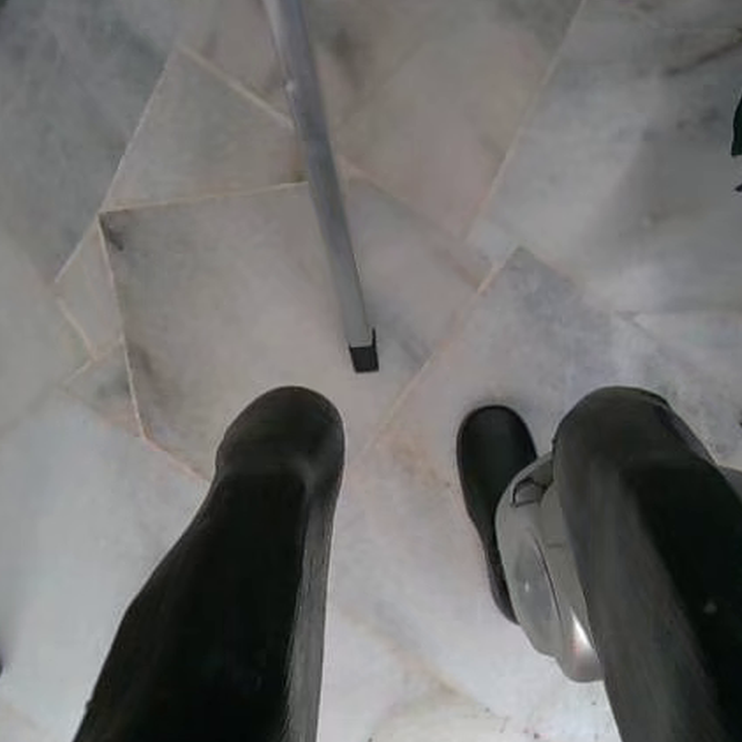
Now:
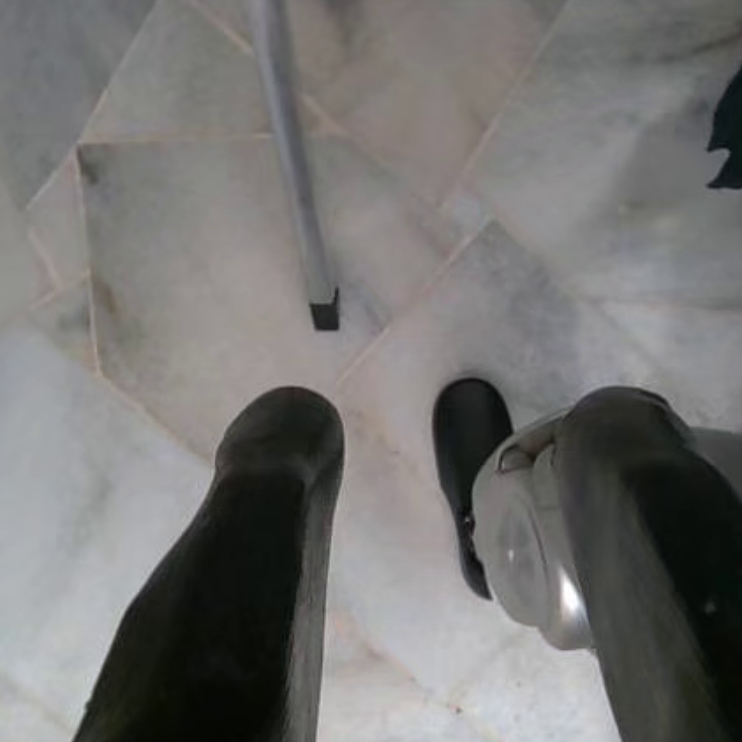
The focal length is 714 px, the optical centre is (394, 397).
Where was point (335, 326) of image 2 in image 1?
[375, 367]
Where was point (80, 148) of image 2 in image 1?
[102, 217]
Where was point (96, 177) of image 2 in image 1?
[121, 243]
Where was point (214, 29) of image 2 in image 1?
[224, 86]
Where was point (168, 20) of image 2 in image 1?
[178, 82]
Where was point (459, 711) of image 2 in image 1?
[536, 736]
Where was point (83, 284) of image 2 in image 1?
[119, 350]
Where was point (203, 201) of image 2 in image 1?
[231, 257]
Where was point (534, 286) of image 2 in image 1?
[567, 306]
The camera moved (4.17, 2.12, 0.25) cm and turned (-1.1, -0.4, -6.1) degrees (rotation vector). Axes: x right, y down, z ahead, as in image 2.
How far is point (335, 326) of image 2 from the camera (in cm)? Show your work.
Same point in image 1: (375, 367)
Lens distortion: small
Corrected for the turn = (375, 367) rotated by (1.1, 0.4, 6.1) degrees = (384, 352)
Disparity in x = 384 - 335 = 49 px
Pixels from centre = 384 - 394 = -10 px
Depth = (focal length * move right - pixels from centre * move ahead) / disparity = (714 * 4.17 - (-10) * 0.25) / 49 = (2977.38 - (-2.5)) / 49 = 2979.88 / 49 = 60.8 cm
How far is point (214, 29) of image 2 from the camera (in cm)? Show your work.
Same point in image 1: (224, 86)
Lens distortion: small
Corrected for the turn = (224, 86) rotated by (1.1, 0.4, 6.1) degrees = (263, 54)
Disparity in x = 263 - 214 = 49 px
Pixels from centre = 263 - 394 = -131 px
Depth = (focal length * move right - pixels from centre * move ahead) / disparity = (714 * 4.17 - (-131) * 0.25) / 49 = (2977.38 - (-32.75)) / 49 = 3010.13 / 49 = 61.4 cm
